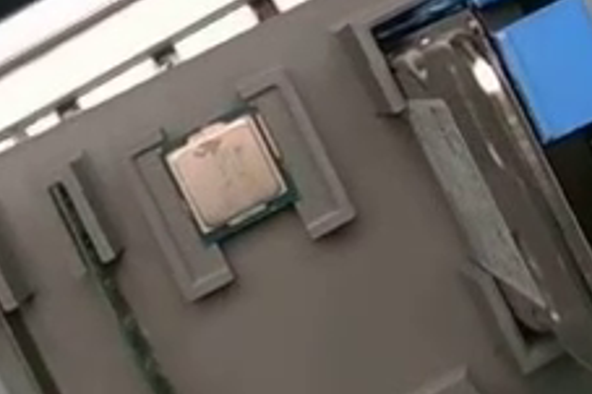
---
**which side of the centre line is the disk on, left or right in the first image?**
right

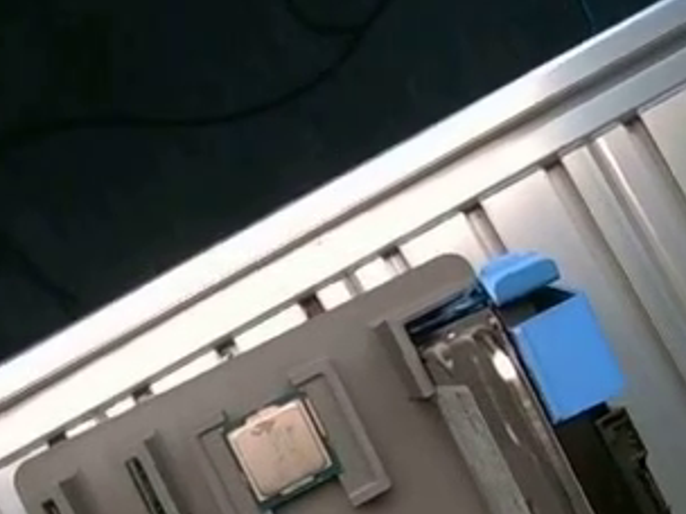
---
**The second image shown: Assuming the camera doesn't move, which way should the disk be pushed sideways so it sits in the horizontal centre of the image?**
left

